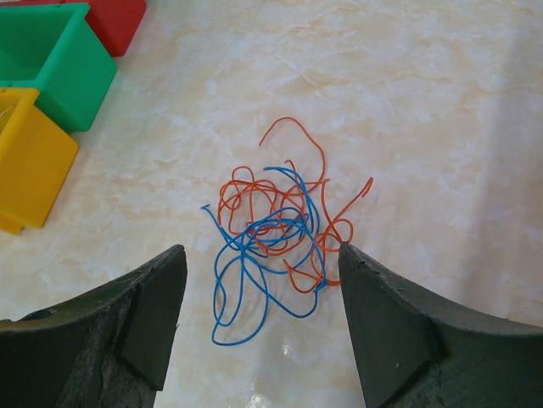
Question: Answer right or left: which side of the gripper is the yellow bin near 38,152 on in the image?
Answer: left

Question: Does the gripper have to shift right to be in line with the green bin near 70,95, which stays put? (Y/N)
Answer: N

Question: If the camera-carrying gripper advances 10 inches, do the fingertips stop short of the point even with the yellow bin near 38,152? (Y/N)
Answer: N

